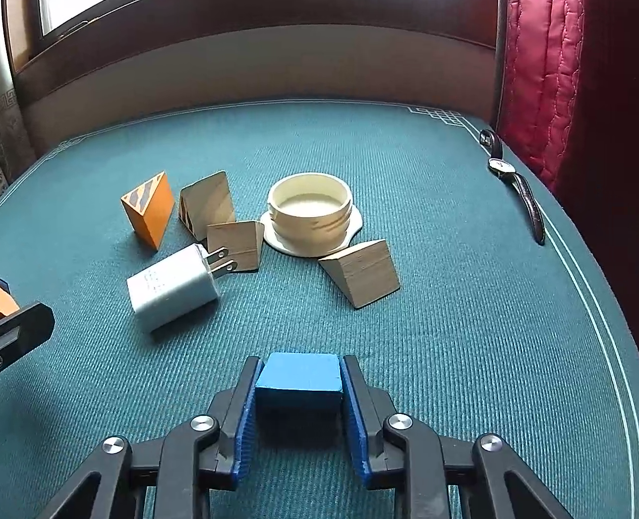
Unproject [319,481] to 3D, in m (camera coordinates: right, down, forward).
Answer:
(0.001, 0.081, 0.091)

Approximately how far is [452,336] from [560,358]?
0.069m

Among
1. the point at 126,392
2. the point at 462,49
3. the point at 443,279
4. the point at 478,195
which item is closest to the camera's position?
the point at 126,392

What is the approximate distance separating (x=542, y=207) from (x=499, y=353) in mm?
169

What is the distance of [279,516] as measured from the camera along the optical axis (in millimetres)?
81

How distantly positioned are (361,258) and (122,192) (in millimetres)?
233

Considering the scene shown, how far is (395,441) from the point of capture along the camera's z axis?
70 millimetres

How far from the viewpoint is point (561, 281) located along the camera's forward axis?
6.18 inches

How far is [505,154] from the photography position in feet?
0.941

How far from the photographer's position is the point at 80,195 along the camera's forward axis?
0.247 metres

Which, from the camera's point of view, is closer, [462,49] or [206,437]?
[206,437]

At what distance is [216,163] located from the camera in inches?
10.25

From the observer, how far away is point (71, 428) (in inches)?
3.73

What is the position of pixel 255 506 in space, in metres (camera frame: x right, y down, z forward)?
(-0.022, 0.090, 0.083)

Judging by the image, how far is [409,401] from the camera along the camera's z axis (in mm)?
113

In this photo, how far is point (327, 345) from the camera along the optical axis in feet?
0.438

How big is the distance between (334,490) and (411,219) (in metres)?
0.165

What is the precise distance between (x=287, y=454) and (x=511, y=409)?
100mm

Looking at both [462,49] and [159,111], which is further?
[159,111]

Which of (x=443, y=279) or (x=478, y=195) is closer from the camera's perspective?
(x=443, y=279)

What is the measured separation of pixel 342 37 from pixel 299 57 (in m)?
0.076

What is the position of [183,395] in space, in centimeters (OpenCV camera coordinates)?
(-5.9, 5.9, 11.5)

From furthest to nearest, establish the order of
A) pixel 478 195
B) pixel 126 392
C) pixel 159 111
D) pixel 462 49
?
pixel 159 111 > pixel 462 49 > pixel 478 195 > pixel 126 392
